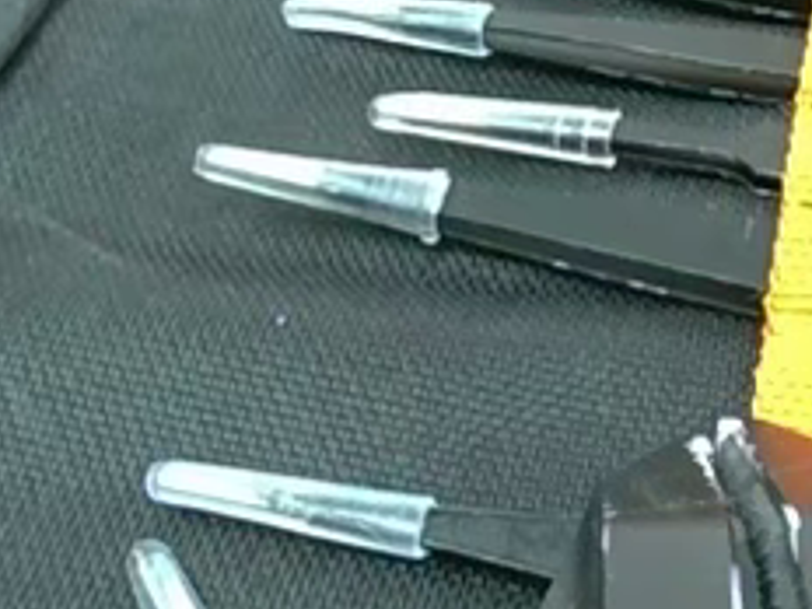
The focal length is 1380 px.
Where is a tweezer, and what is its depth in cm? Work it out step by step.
Position in the image: (747, 61)
Endpoints: (283, 21), (799, 65)
Apparent span = √((799 − 283)² + (65 − 21)²) = 518 px
Real span ≈ 5.8 cm
Distance from the camera = focal length × real span ÷ apparent span = 1380 × 5.8 ÷ 518 = 15.5 cm
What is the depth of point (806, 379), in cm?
11.9
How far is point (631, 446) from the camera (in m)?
0.121
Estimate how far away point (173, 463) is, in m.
0.117
